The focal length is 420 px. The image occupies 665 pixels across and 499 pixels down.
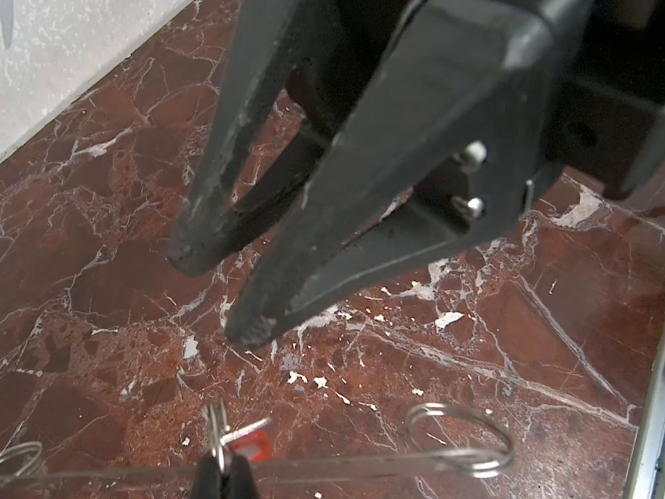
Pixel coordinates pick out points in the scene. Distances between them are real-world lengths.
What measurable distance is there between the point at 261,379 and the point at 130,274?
0.176 metres

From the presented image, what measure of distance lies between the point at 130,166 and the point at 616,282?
0.525m

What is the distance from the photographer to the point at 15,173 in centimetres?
47.2

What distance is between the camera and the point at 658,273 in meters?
0.488

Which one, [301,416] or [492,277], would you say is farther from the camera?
[492,277]

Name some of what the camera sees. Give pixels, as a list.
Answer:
- keyring (250, 443)

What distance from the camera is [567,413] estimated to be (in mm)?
408

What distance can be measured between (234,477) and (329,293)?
47 millimetres

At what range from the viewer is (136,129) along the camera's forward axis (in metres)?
0.529

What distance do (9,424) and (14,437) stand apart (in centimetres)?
1.3

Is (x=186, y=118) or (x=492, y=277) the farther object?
(x=186, y=118)

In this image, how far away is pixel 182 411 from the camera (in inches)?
14.30

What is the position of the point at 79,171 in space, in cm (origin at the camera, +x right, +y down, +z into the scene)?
(-32.2, -9.4, 48.5)

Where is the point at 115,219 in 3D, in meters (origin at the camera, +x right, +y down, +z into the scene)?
(-0.254, -0.032, 0.455)

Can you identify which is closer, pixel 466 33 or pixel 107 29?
pixel 466 33

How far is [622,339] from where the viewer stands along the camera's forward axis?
0.448 meters

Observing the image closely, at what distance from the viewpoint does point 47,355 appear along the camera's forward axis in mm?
369

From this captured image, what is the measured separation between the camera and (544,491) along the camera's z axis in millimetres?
375
